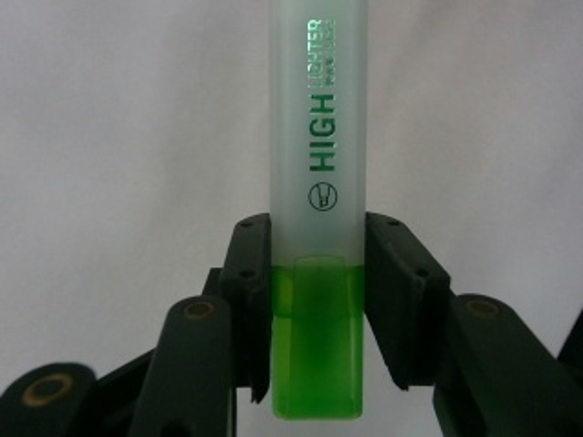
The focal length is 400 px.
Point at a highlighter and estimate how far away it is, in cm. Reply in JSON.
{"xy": [317, 26], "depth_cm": 8.2}
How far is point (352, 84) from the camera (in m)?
0.08
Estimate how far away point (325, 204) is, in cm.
8.4
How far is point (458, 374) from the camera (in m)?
0.07
